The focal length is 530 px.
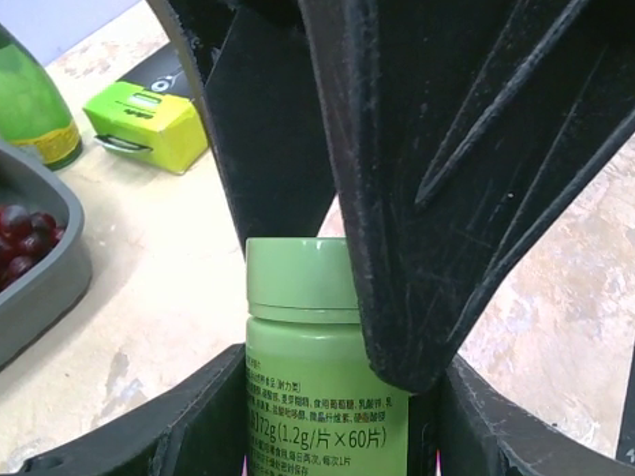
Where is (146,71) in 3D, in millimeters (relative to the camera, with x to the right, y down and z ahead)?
(-168, -164, 558)

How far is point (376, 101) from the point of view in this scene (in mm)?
77

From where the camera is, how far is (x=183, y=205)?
49.7 cm

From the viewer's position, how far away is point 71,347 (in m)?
0.41

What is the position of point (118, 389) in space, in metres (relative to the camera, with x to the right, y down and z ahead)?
(-0.137, 0.105, 0.375)

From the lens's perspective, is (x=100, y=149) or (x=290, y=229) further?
(x=100, y=149)

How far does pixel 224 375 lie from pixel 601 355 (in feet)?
1.03

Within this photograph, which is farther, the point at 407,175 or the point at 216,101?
the point at 216,101

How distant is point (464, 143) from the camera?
86 mm

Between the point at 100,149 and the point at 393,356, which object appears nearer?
the point at 393,356

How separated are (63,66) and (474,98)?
71.7 centimetres

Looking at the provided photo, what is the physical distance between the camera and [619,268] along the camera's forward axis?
389 millimetres

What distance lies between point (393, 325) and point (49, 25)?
743 mm

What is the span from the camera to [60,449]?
0.274 ft

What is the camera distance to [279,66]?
0.514 ft

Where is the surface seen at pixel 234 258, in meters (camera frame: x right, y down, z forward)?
(-0.067, 0.017, 0.444)

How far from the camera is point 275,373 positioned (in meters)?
0.12

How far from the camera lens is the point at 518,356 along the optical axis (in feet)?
1.15

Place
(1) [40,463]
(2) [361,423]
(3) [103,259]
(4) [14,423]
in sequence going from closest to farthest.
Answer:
(1) [40,463], (2) [361,423], (4) [14,423], (3) [103,259]

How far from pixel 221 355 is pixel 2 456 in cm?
30.1

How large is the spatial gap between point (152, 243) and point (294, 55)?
1.122 ft

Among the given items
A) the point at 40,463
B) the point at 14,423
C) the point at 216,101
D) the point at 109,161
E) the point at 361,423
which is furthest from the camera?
the point at 109,161

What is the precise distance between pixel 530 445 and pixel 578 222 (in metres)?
0.40
